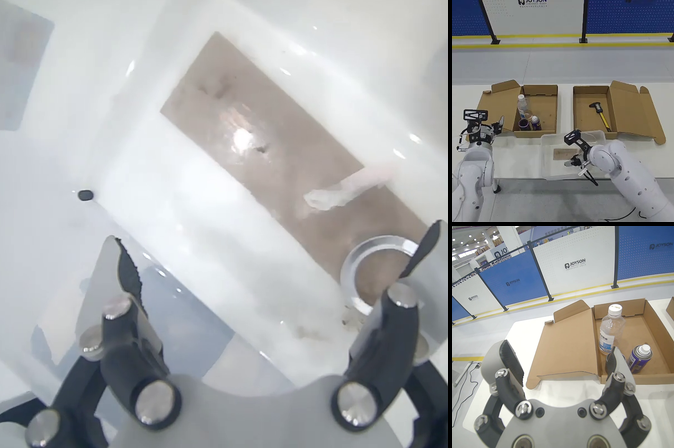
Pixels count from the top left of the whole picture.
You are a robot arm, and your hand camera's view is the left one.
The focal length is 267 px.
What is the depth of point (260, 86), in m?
0.153
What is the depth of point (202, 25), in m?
0.152
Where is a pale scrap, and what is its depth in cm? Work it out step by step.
Location: (346, 191)
Edge pixels: (309, 206), (393, 169)
Apparent size = sqrt((393 - 309)^2 + (206 - 169)^2) = 92 px
Actual size: about 5.1 cm
Depth = focal length * actual size / apparent size = 267 * 5.1 / 92 = 14.8 cm
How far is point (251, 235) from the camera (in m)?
0.171
